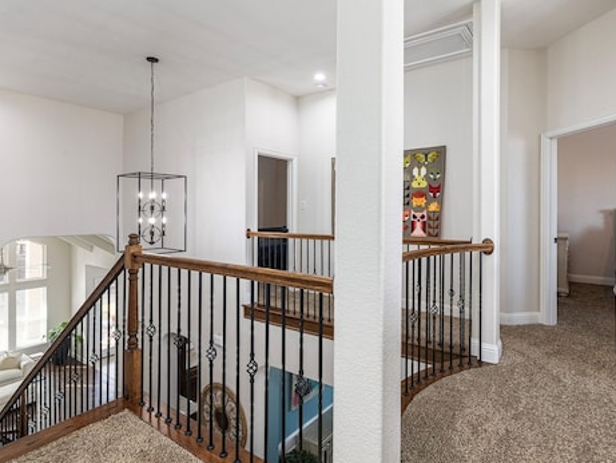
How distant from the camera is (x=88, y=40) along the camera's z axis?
3.84 meters

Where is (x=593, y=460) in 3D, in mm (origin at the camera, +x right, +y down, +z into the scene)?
(1346, 1075, 1842)

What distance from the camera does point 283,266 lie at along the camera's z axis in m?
5.63

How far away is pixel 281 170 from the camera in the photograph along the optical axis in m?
6.77

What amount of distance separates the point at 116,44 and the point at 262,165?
130 inches

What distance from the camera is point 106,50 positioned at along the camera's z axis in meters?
4.05

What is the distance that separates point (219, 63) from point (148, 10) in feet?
4.06

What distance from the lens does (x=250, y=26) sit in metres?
3.57

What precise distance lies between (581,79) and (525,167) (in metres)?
0.95

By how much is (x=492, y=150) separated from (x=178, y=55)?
3395mm

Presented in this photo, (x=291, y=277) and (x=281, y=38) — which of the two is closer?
(x=291, y=277)

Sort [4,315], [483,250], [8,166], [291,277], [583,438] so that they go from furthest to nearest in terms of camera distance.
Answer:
[4,315] > [8,166] > [483,250] > [583,438] > [291,277]

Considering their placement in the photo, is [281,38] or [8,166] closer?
[281,38]

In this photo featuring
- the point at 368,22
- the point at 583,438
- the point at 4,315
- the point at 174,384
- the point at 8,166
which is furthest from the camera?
the point at 4,315

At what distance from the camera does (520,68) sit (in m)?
4.03

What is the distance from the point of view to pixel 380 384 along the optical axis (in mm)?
1378

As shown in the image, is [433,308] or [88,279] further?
[88,279]

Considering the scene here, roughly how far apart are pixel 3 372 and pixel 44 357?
249 inches

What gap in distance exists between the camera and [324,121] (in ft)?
17.7

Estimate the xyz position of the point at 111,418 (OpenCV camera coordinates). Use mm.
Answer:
(-1196, 1131, 2405)

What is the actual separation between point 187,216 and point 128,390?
3.49m

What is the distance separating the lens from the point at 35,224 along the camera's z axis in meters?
5.70

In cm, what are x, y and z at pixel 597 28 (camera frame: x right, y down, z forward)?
(260, -182, 338)
